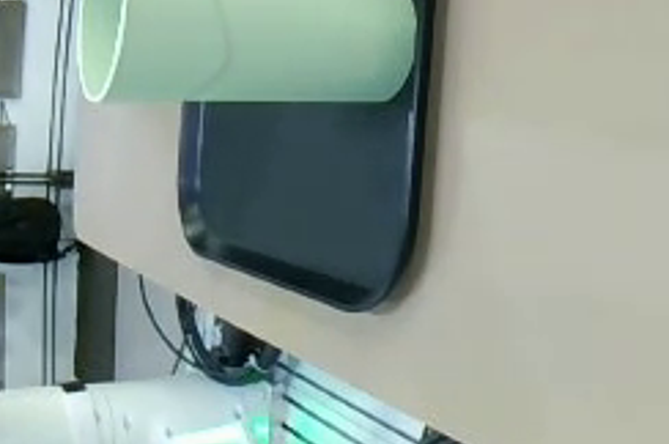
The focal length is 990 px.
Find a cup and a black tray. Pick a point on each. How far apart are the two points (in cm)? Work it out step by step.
Cup: pixel (190, 17), depth ≈ 42.1 cm
Black tray: pixel (300, 195), depth ≈ 61.4 cm
Offset in the image plane ≈ 6.7 cm
Depth offset = 61.4 - 42.1 = 19.3 cm
Total distance = sqrt(offset in the image plane^2 + depth offset^2) = sqrt(6.7^2 + 19.3^2) = 20.4 cm
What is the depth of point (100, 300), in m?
4.352
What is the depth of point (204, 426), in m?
0.986
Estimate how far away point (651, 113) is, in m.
0.376
